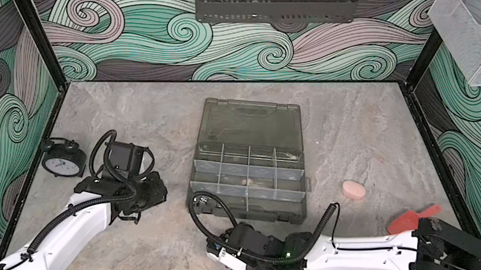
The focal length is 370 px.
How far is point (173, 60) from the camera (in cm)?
121.9
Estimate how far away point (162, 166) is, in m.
1.029
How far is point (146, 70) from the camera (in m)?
1.225
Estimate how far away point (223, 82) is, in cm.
124.7
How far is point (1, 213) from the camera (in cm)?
94.9
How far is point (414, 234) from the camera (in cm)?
48.1
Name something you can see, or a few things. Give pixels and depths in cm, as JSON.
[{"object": "black alarm clock", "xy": [63, 158], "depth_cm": 94.9}]
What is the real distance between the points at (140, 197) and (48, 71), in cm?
67.7
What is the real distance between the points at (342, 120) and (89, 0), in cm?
82.7
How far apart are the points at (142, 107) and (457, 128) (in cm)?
93.4
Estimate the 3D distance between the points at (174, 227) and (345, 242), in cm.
48.2
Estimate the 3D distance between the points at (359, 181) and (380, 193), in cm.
6.1
